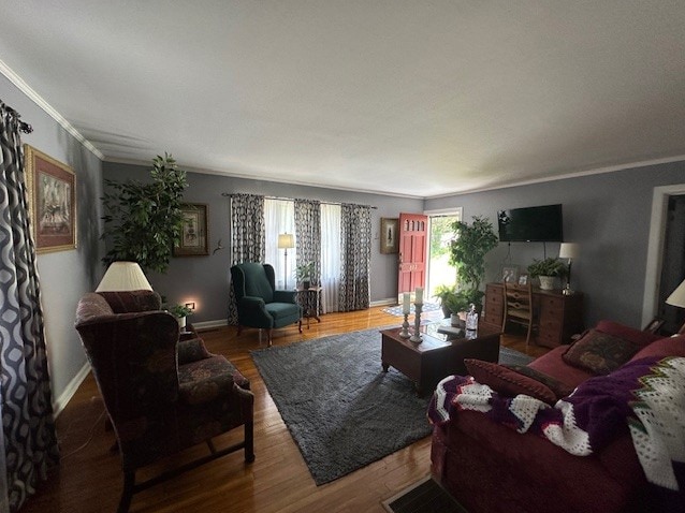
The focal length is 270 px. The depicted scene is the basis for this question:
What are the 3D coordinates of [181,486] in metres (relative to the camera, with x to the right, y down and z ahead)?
(-0.93, 1.34, 1.59)

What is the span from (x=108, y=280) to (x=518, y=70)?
312cm

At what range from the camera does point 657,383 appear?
1.02 m

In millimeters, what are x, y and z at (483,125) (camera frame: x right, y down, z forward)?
(1157, -1079, 2240)

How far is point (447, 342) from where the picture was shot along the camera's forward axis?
262 centimetres

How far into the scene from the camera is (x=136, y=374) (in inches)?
52.8

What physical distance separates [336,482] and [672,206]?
455 cm

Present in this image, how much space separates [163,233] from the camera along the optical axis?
3.01 m

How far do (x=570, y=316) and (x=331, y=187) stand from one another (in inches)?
159

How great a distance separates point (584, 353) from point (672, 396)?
150cm

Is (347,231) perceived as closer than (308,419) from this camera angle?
No

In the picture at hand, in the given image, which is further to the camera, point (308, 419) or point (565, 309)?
point (565, 309)

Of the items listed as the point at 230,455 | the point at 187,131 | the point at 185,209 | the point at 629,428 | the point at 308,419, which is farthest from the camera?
the point at 185,209

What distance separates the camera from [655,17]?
113cm

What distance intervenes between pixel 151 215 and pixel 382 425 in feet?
9.95

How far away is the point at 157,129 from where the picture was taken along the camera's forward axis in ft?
8.28

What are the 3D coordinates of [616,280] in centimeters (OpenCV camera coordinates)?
(339, 30, 338)

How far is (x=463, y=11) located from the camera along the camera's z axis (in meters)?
1.12

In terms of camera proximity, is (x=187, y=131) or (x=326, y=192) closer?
(x=187, y=131)

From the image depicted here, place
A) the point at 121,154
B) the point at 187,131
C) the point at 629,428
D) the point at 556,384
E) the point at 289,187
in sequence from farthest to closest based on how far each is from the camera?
the point at 289,187
the point at 121,154
the point at 187,131
the point at 556,384
the point at 629,428

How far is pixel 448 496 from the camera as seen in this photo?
1.56 metres

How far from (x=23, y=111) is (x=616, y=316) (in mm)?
6000

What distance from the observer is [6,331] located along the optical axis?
1.42 m
